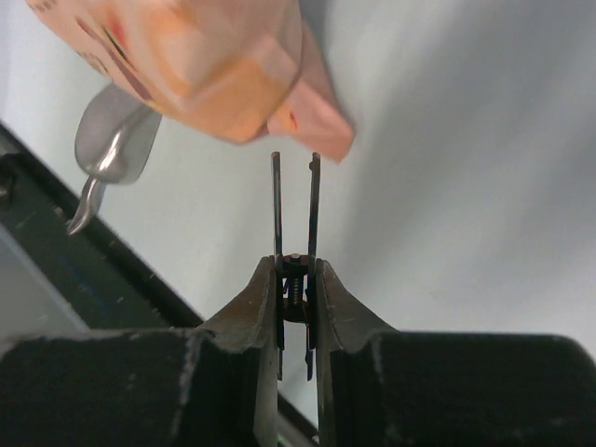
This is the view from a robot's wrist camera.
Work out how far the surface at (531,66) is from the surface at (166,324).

It's about 0.412 metres.

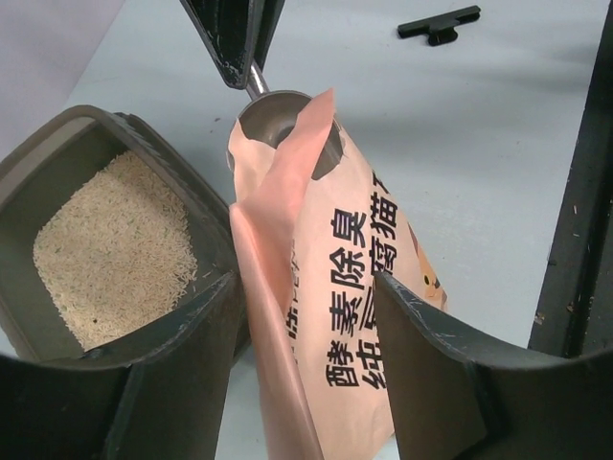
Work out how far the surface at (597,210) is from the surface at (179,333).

It's about 0.440 metres.

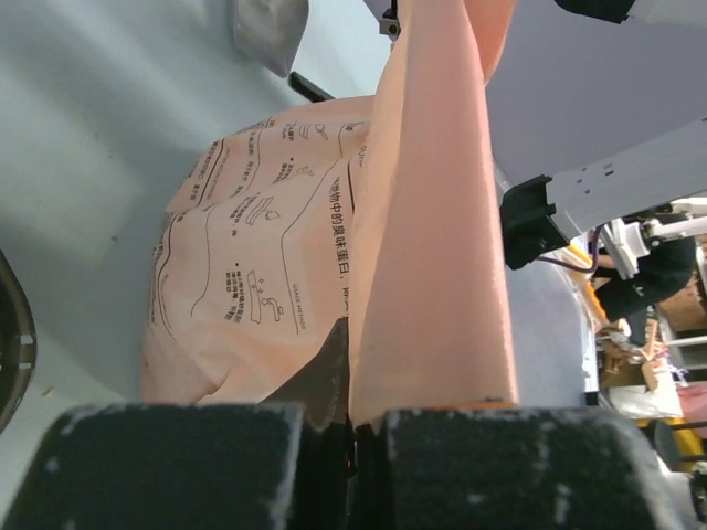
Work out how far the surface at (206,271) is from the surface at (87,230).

It's about 0.107 metres.

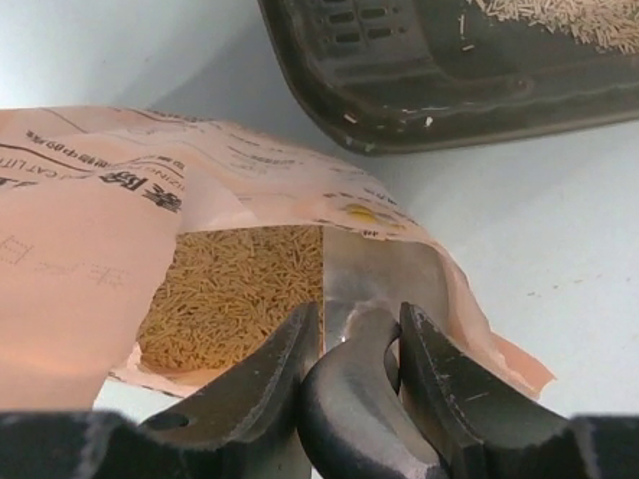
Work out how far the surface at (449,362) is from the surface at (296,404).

It's about 0.028 metres.

